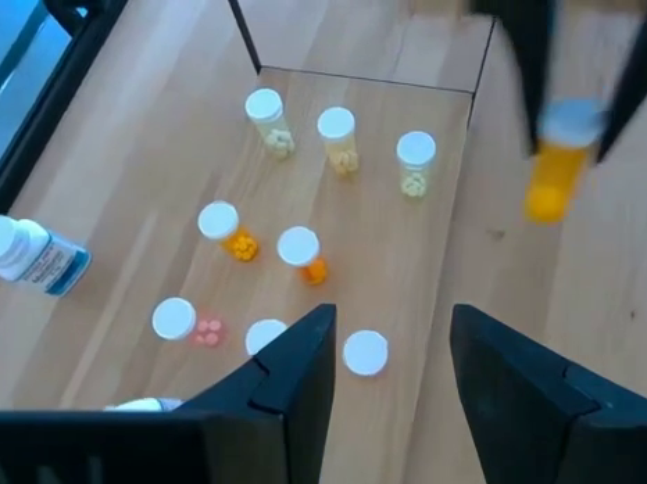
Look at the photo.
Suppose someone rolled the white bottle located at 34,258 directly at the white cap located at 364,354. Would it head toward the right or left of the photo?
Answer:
right
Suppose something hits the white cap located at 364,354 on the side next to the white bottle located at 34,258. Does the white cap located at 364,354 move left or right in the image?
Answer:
right
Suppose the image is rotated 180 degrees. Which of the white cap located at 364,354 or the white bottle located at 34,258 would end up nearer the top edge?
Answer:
the white cap
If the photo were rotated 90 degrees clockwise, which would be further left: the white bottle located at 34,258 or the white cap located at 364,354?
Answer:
the white cap
